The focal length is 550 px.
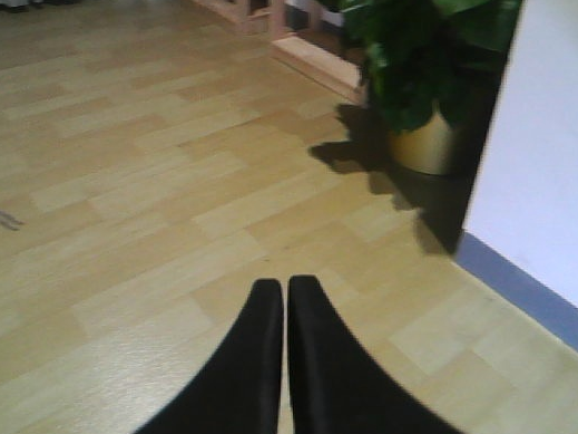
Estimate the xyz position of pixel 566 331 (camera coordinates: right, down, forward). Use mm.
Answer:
(609, 250, 1255)

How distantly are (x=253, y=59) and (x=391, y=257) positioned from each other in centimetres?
134.9

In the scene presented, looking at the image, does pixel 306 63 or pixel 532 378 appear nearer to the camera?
pixel 532 378

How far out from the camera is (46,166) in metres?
1.748

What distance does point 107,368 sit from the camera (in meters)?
1.185

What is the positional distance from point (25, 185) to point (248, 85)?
3.206ft

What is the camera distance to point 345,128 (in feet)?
6.600

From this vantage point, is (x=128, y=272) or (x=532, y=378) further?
(x=128, y=272)

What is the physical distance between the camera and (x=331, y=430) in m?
0.068

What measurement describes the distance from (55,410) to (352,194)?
3.222 feet

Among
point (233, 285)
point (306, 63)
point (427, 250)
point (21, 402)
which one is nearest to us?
point (21, 402)

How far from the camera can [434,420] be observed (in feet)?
0.229

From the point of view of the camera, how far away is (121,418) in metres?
1.103

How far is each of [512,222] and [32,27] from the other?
2.454m

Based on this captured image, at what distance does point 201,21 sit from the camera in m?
2.833

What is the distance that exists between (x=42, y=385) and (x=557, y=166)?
1.121m

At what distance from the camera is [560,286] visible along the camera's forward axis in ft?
3.995

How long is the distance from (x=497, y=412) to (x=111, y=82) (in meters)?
1.834

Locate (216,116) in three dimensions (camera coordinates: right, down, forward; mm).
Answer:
(-270, -375, 2046)

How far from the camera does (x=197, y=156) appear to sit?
183.1 cm

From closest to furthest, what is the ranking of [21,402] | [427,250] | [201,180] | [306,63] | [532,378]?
[21,402], [532,378], [427,250], [201,180], [306,63]

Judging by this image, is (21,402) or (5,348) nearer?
(21,402)

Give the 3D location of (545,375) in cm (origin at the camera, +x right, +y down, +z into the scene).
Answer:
(54.2, 33.3, 121.6)
